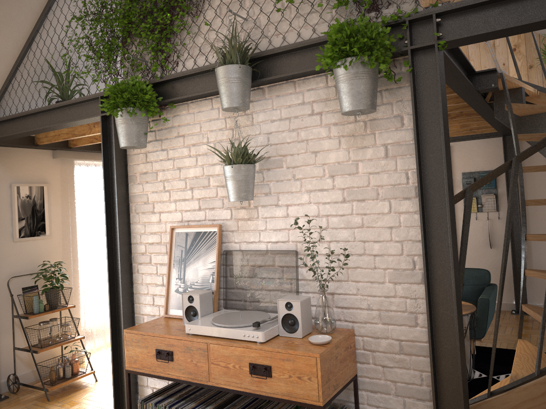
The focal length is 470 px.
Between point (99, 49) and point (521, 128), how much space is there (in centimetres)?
325

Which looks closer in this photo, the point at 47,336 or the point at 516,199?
the point at 47,336

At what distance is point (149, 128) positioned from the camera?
3.09 m

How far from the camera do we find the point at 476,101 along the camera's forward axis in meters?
3.74

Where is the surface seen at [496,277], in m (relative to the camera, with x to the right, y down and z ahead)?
(3.05, 1.28, 6.46)

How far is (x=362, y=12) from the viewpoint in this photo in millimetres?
2451

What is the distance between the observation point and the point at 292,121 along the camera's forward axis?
2.71 metres

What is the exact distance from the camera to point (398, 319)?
2.39 meters

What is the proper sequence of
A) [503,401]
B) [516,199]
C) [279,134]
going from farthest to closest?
[516,199], [279,134], [503,401]

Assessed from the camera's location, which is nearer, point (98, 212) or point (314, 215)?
point (314, 215)

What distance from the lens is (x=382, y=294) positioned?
244 cm

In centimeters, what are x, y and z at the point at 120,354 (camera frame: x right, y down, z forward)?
(-109, 122, 338)

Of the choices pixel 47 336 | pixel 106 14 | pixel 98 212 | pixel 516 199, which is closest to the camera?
pixel 106 14

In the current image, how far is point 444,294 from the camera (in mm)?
2239

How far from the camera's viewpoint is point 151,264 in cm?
328

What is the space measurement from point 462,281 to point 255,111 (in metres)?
1.49

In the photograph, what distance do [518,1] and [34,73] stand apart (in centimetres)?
358

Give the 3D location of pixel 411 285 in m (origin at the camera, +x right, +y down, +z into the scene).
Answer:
(0.69, 0.50, 2.36)

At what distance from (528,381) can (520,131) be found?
6.94 feet

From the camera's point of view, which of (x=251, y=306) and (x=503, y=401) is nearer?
(x=503, y=401)

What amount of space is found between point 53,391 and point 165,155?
2.80m

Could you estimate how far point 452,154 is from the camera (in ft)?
22.2

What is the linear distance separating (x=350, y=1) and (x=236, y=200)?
3.89 feet
